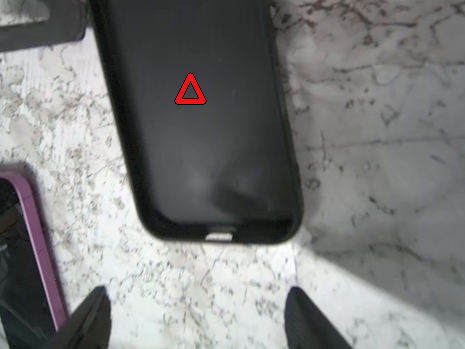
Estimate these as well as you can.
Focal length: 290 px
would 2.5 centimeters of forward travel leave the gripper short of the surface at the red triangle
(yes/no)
Yes.
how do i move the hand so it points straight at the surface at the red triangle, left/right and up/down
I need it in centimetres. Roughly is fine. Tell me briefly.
Slide 0 centimeters left and 5 centimeters up.
